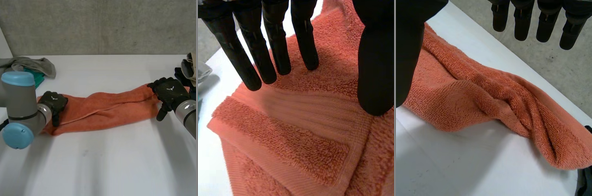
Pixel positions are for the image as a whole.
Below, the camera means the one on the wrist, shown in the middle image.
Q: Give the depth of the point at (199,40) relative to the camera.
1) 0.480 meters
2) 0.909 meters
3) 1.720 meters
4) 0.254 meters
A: 1
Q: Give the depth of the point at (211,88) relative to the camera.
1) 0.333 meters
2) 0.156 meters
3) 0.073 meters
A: 1
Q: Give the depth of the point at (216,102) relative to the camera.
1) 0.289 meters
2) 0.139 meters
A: 1
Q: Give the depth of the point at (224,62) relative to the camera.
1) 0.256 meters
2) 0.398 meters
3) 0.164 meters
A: 2
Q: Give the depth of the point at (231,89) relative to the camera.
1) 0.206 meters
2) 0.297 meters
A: 2
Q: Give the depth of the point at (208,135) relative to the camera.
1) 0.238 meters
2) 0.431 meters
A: 1
